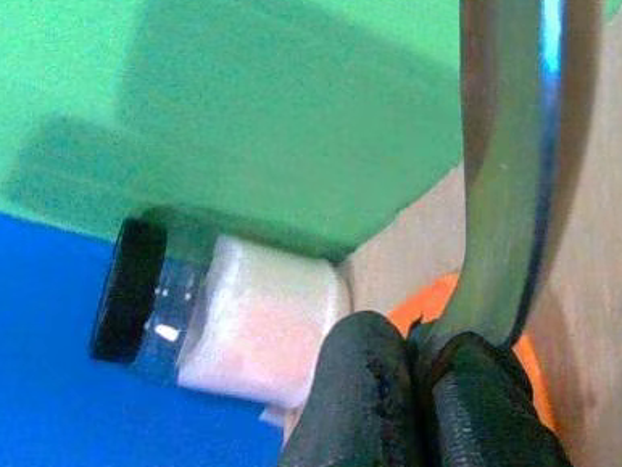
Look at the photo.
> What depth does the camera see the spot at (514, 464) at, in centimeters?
6.1
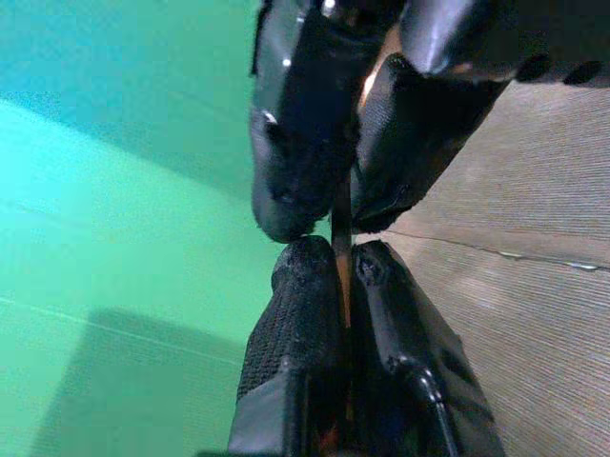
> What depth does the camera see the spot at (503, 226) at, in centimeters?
21.9
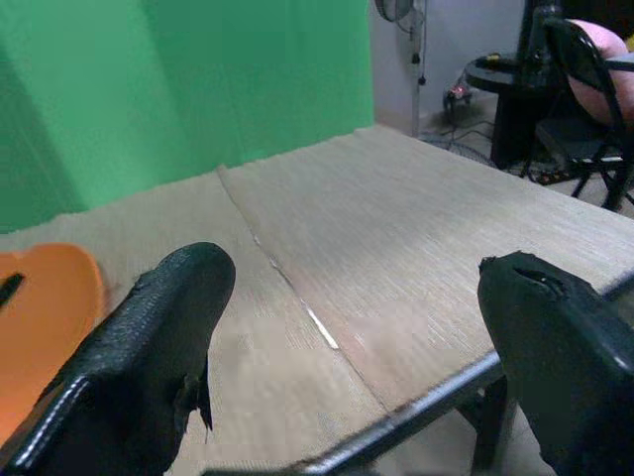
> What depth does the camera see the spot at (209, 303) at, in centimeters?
8.7
